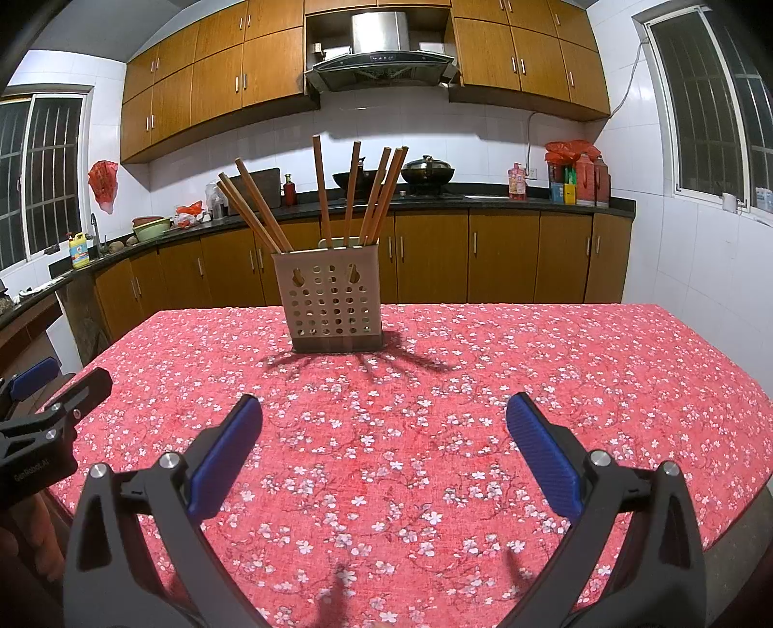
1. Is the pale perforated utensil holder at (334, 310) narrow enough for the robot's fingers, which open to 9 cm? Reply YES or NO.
NO.
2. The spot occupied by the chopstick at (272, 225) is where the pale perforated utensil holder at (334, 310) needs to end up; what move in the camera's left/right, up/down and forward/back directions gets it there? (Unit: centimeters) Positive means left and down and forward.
(+6.5, -9.7, -6.3)
